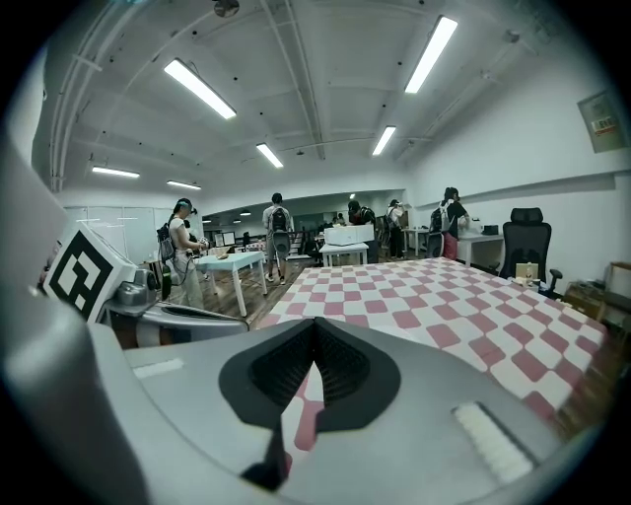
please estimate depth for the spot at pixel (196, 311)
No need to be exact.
That's 14 cm.
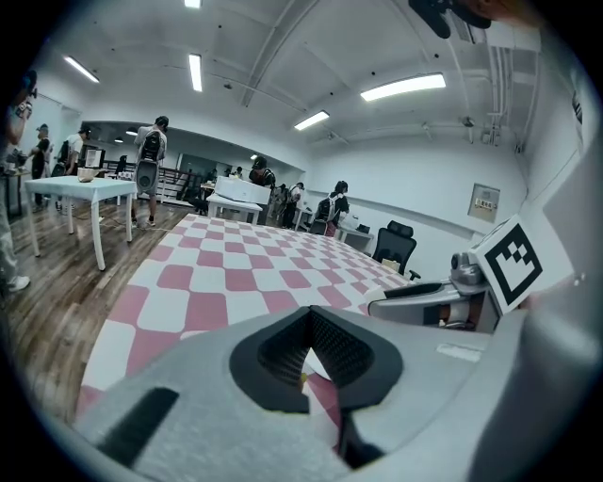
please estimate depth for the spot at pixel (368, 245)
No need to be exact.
That's 292 cm.
